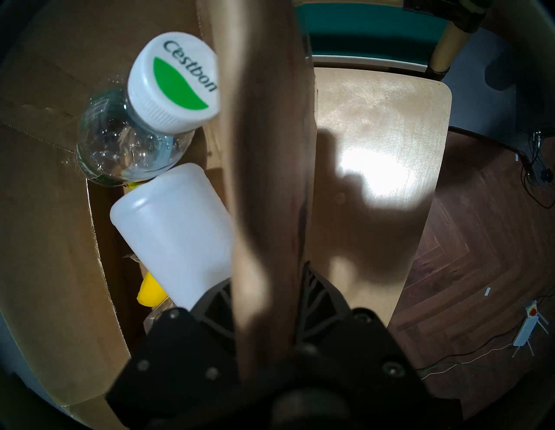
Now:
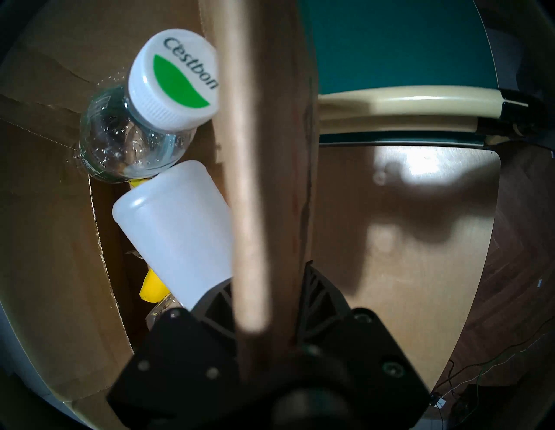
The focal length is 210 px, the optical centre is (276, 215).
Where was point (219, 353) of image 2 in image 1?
on the gripper
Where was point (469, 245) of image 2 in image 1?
[396, 205]
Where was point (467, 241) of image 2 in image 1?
[392, 200]
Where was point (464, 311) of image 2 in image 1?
[386, 299]
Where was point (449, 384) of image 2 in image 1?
hidden
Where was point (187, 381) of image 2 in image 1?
on the gripper
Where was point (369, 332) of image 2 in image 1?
on the gripper
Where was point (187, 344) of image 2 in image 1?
on the gripper
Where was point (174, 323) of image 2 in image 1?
on the gripper
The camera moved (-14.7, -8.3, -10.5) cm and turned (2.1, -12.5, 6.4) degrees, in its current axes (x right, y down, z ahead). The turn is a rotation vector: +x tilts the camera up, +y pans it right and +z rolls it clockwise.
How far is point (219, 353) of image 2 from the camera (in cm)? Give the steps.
In image 1: it moves with the camera, so can't triangulate
Depth by eye: about 6.1 cm
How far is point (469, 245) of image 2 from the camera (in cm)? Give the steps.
In image 1: (396, 205)
Lens distortion: too large to triangulate
Depth by eye: about 34.8 cm
